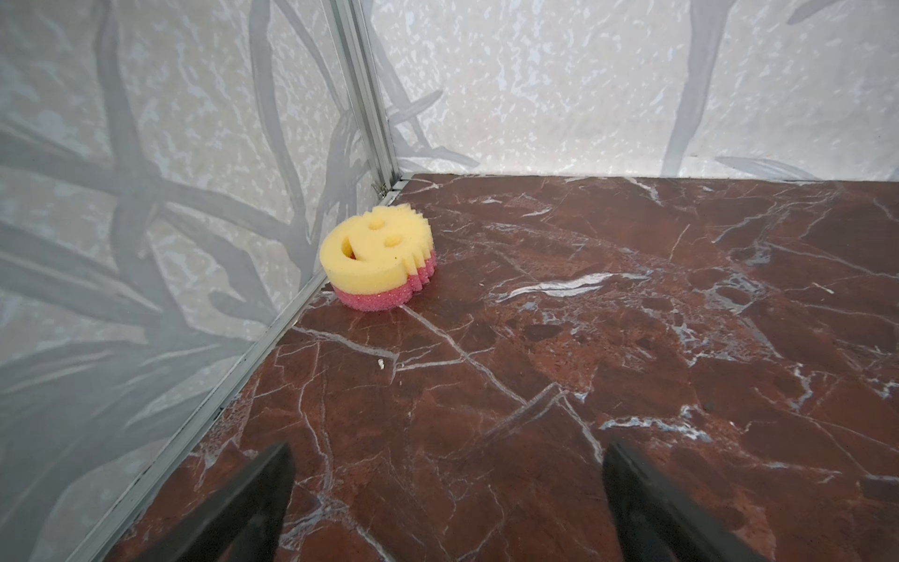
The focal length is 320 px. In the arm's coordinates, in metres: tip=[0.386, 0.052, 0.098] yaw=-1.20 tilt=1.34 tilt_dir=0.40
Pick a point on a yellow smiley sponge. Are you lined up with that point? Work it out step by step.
Yellow smiley sponge: at (379, 258)
Spot straight below the gripper: (470, 546)
Error right in the image ≈ -0.060 m
Error up in the image ≈ 0.174 m
Image right, in the arm's axes = (cos(yaw), sin(yaw)) = (cos(-1.20), sin(-1.20)) = (0.362, -0.932)
Image up, in the arm's axes = (-sin(yaw), cos(yaw)) = (0.932, 0.362)
Move = error right * image right + error up * image up = -0.060 * (0.362, -0.932) + 0.174 * (0.932, 0.362) = (0.140, 0.119) m
Target = tip + move = (0.386, 0.052) + (0.140, 0.119) = (0.526, 0.171) m
Distance to move = sqrt(0.140^2 + 0.119^2) = 0.184 m
Lined up (within 0.02 m)? 0.184 >= 0.02, so no
